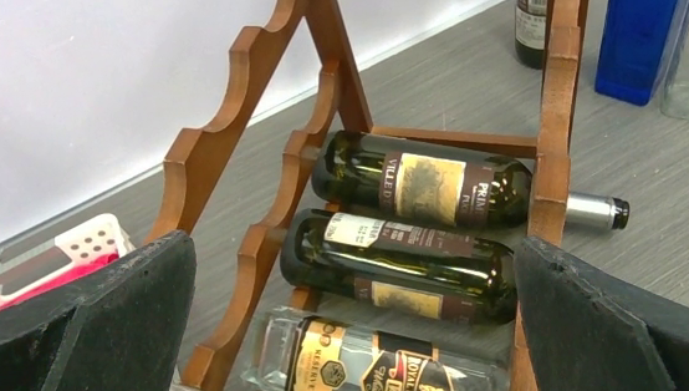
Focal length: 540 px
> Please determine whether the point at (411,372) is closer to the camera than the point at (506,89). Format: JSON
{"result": true}
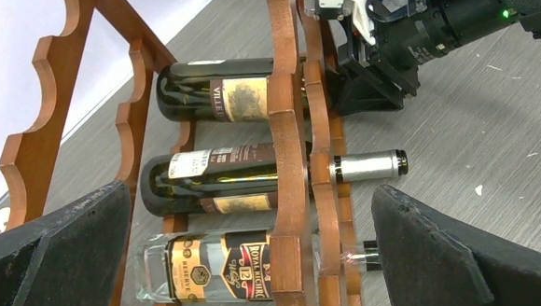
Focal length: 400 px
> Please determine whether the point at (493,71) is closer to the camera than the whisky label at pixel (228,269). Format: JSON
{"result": false}
